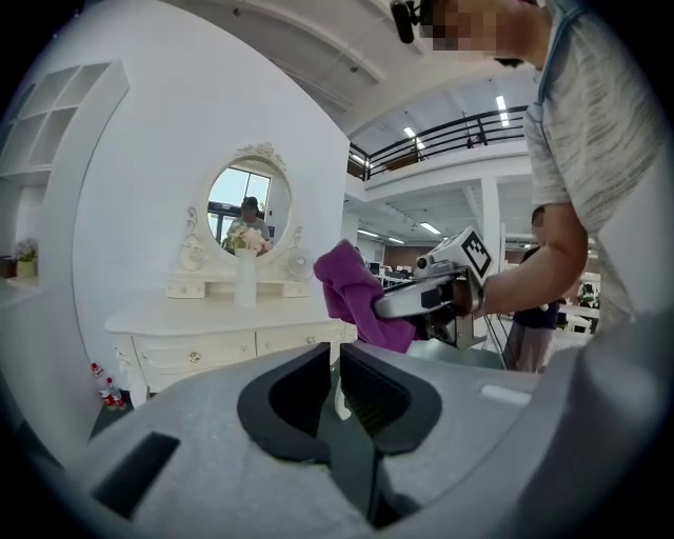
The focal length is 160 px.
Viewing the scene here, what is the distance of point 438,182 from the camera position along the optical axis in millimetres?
2114

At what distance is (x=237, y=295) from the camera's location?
0.572 metres

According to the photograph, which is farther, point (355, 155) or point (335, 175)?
point (355, 155)

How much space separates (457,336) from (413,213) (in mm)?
4623

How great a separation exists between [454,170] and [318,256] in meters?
2.505

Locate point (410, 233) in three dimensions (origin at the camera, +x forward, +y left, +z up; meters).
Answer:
(5.071, -2.477, 1.156)

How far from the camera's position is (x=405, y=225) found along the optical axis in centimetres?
461.9

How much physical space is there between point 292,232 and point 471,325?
3.008ft

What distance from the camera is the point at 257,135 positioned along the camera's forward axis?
2.291 ft

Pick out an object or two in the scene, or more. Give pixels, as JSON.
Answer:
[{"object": "oval mirror", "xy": [242, 214]}]

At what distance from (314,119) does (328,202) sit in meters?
0.665

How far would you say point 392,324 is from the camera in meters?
0.163

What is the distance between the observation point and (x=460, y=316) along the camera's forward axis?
0.172m

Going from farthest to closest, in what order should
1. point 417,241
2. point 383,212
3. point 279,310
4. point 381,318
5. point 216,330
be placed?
point 417,241
point 383,212
point 279,310
point 216,330
point 381,318

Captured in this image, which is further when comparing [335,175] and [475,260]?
[335,175]

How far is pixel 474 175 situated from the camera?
5.412 ft

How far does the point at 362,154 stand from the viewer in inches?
130.70

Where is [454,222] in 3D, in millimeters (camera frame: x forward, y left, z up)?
(3687, -3189, 1214)
